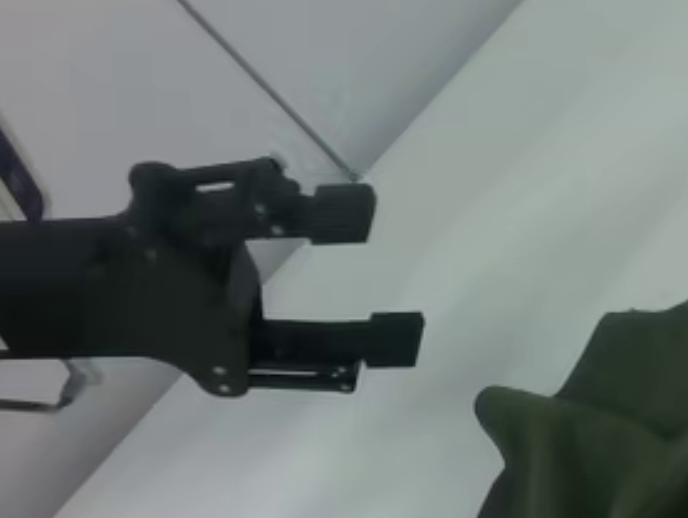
What is the distance between the camera and the spot at (100, 291) (mm)? Just the number.
485

how far away is the spot at (444, 40) from the camera in this shot
Use mm. Just the number.
905

Quick one: the spot at (80, 127) or the spot at (369, 462), which is farther out from the camera?
spot at (80, 127)

How do the spot at (122, 462) and the spot at (335, 496) compare, which is closer to the camera?
spot at (335, 496)

Compute the depth of the spot at (629, 115) in camera coordinates. Use mm. Just the number.
651

Straight-line distance, the spot at (629, 115) to the spot at (369, 462) (mm)? Just the number.
193

